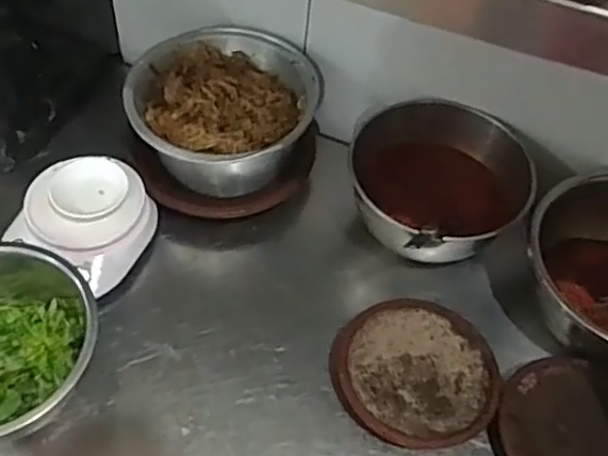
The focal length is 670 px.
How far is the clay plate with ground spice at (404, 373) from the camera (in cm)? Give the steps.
Edge pixels: (329, 373), (500, 374)
Actual size ≈ 18.4 cm
Size in pixels = √((500 − 329)² + (374 − 373)²) = 171 px
Depth = focal length × actual size / size in pixels = 670 × 18.4 / 171 = 72.1 cm
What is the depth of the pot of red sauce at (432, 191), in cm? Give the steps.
Edge pixels: (353, 181), (537, 181)
Actual size ≈ 22.0 cm
Size in pixels = 537 − 353 = 184 px
Depth = focal length × actual size / size in pixels = 670 × 22.0 / 184 = 80.1 cm
